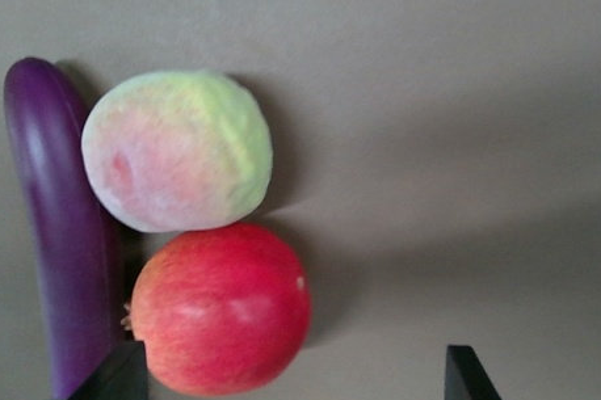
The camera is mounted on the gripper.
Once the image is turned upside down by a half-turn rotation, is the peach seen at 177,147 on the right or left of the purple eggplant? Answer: left
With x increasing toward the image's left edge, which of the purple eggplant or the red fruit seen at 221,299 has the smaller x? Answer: the red fruit
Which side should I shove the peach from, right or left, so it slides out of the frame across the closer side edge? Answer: right
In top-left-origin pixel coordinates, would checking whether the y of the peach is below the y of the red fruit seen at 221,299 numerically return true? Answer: yes
